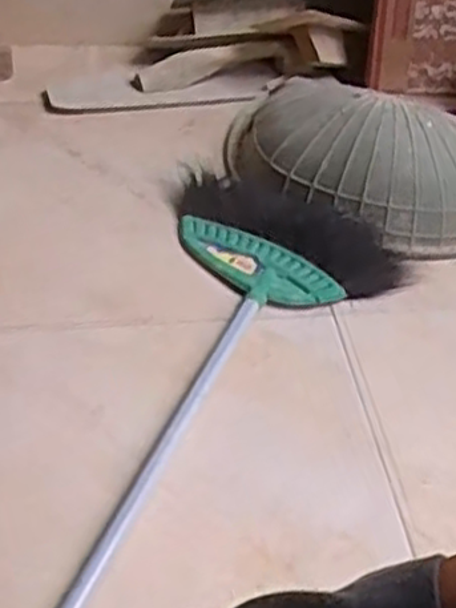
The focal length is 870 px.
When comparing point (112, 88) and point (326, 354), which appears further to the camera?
point (112, 88)

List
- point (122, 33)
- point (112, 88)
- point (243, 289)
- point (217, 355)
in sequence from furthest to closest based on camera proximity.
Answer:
1. point (122, 33)
2. point (112, 88)
3. point (243, 289)
4. point (217, 355)

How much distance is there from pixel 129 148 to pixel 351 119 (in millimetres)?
323

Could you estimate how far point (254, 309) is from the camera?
1.004 m

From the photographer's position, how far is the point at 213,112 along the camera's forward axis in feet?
4.438

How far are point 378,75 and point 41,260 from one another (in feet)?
2.262

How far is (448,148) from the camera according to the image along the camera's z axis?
1.122 m

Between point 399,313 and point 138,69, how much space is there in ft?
2.034

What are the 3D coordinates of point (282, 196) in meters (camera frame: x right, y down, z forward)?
(0.072, -0.143, 1.134)

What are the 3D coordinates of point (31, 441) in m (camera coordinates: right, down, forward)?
(-0.190, 0.131, 0.874)

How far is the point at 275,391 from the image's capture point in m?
0.936

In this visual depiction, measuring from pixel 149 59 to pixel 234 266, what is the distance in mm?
516

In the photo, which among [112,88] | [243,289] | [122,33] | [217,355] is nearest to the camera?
[217,355]

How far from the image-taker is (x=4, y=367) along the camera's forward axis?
0.933 metres

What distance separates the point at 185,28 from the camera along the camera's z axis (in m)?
1.431

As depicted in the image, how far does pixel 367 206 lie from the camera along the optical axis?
110.3 cm

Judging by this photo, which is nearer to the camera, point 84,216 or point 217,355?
point 217,355

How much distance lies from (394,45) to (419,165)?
38.6 centimetres

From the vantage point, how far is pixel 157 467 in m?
0.839

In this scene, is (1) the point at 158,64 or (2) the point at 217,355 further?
(1) the point at 158,64

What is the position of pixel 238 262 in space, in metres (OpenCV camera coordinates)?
(0.014, -0.052, 1.073)

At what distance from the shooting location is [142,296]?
40.27 inches

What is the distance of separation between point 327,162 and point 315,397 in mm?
338
